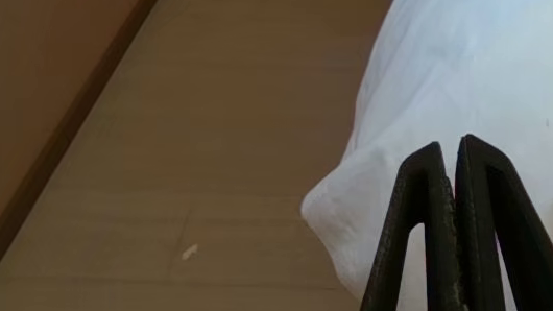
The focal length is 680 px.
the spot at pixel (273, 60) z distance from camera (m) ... 1.46
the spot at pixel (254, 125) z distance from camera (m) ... 1.29
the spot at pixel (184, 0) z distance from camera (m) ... 1.69
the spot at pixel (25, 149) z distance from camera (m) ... 1.17
